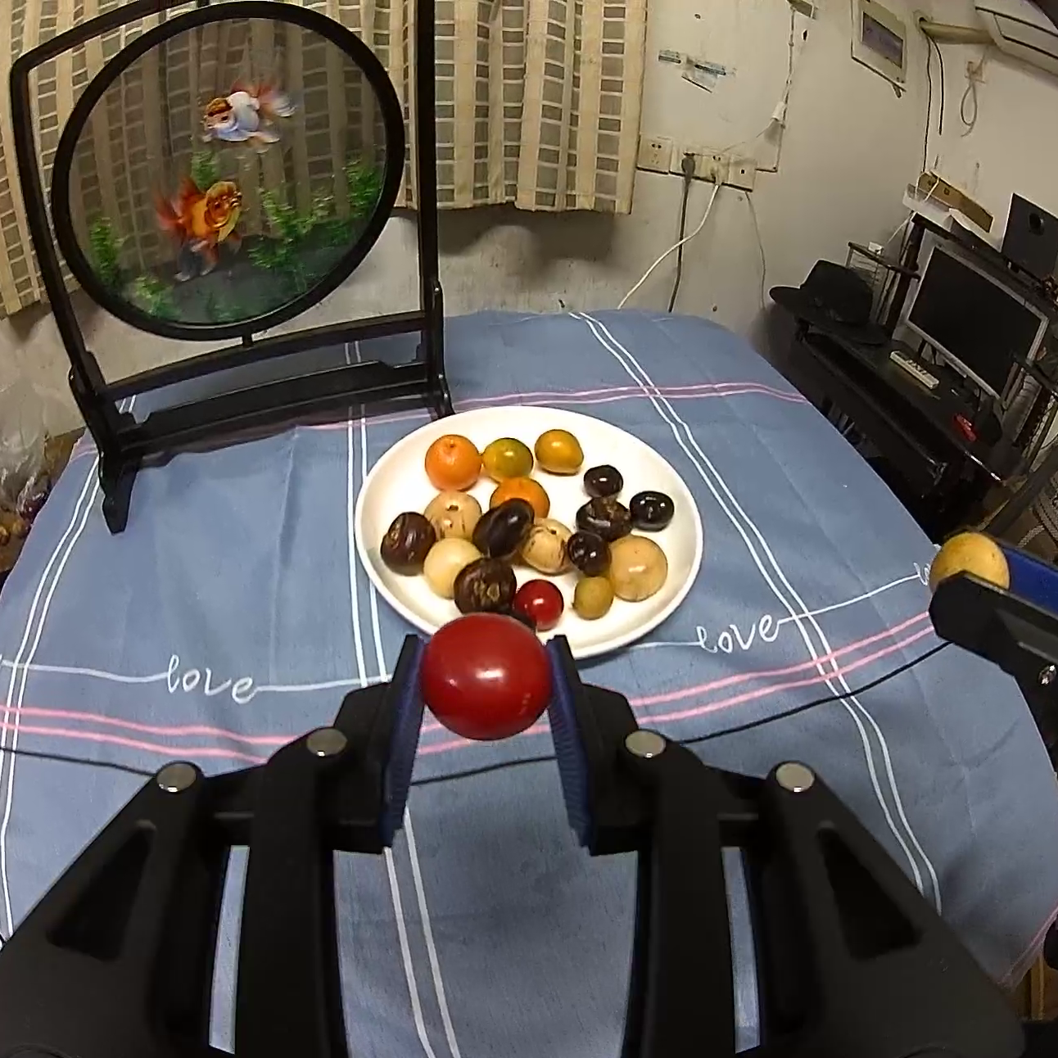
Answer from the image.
Input: check: width of the dark red tomato at <485, 674> < 0.043 m?
Options: Yes | No
Output: Yes
Input: Would you say the white plate or the dark red tomato at <485, 674> is farther from the camera?
Options: the dark red tomato | the white plate
Output: the white plate
